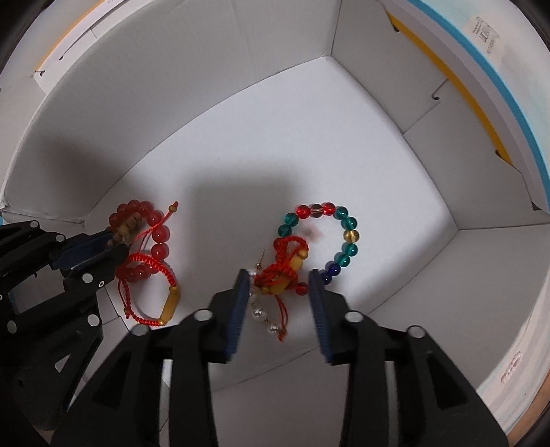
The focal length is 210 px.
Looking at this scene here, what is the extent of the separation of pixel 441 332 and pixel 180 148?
232 millimetres

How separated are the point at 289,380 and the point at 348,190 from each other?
15.2cm

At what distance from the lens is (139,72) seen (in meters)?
0.091

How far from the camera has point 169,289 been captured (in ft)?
0.499

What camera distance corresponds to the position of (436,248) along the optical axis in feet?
0.492

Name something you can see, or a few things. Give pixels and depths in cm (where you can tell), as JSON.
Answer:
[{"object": "pearl strand", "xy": [258, 313]}, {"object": "box walls", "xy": [345, 102], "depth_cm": 16.3}]

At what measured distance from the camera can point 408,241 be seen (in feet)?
0.500

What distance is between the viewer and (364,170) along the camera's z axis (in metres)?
0.158

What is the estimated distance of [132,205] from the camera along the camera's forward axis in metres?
0.153

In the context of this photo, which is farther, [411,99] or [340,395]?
[411,99]

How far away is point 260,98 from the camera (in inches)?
6.58

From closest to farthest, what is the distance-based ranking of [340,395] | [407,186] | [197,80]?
[340,395] → [197,80] → [407,186]

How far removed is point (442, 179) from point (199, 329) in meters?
0.203

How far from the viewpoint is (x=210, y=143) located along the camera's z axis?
0.166 meters

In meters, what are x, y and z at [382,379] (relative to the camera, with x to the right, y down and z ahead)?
(0.030, 0.045, 0.043)

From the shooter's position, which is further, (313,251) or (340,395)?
(313,251)

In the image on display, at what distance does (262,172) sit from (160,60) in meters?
0.116

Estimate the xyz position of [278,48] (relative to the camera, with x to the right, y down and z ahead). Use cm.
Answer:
(0.2, -14.9, 13.7)
